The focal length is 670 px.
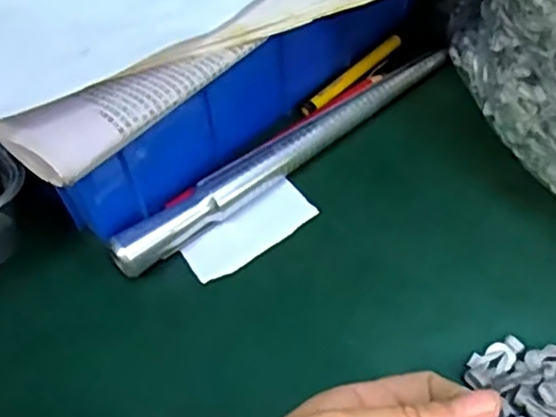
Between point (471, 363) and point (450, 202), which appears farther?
point (450, 202)

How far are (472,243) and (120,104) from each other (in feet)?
0.66

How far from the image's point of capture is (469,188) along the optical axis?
0.39 metres

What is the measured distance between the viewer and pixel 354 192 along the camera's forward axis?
1.254ft

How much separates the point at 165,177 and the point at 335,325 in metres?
0.12

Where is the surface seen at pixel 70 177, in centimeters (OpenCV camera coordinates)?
(-8.5, -1.3, 27.5)

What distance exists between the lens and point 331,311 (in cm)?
34.3

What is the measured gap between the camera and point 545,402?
11.44 inches

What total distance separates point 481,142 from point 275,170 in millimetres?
128

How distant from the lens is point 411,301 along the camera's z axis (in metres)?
0.35

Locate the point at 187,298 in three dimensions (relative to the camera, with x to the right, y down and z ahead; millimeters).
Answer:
(-47, 47, 351)

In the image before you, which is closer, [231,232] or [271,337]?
[271,337]

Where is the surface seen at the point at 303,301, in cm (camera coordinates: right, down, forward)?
(1.3, 4.8, 34.6)

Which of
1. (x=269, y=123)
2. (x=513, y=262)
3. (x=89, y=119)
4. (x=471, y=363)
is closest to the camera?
(x=89, y=119)

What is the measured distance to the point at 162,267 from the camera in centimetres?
36.1

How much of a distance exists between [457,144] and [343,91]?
78 mm

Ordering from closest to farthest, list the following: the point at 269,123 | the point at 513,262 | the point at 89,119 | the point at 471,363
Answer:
the point at 89,119 → the point at 471,363 → the point at 513,262 → the point at 269,123

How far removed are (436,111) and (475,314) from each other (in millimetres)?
137

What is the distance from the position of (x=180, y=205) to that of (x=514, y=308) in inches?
7.22

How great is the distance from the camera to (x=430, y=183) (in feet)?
1.27

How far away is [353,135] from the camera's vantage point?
403 mm

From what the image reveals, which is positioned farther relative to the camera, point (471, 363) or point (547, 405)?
point (471, 363)

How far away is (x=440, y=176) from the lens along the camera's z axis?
0.39m
